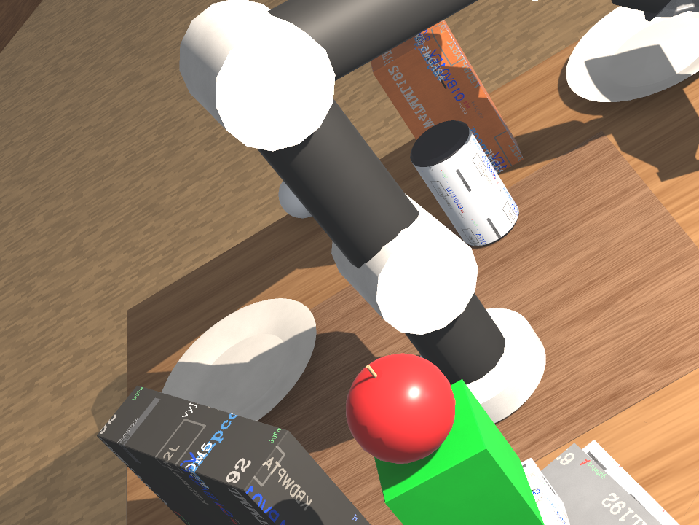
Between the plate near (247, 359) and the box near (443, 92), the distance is 0.36 meters.
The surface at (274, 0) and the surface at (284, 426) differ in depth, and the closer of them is the surface at (284, 426).
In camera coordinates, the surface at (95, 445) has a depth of 2.66 meters.
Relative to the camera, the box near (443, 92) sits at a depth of 1.30 meters.
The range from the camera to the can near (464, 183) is 1.22 meters.
